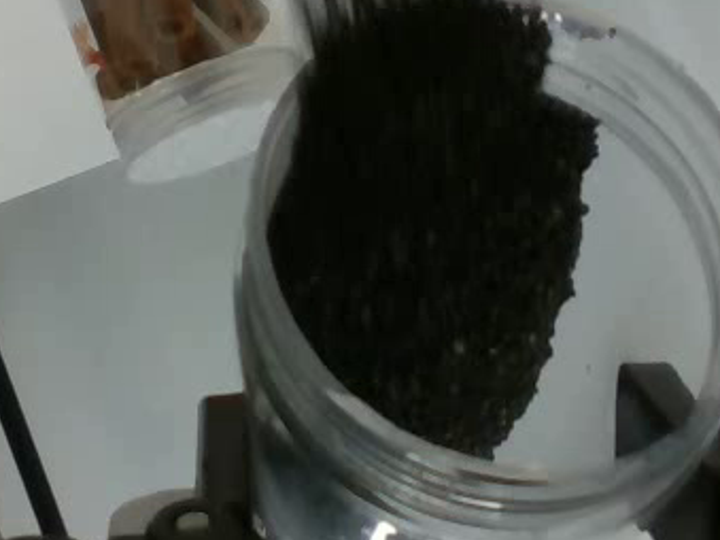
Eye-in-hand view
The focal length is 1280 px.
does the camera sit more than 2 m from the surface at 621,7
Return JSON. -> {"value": false}
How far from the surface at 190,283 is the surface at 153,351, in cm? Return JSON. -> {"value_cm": 7.0}
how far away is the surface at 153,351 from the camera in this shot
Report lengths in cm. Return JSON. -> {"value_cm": 115.2}
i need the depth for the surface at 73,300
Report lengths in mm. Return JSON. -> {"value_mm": 1157}
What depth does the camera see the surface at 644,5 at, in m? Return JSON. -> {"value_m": 1.108}
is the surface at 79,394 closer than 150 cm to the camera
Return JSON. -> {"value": true}
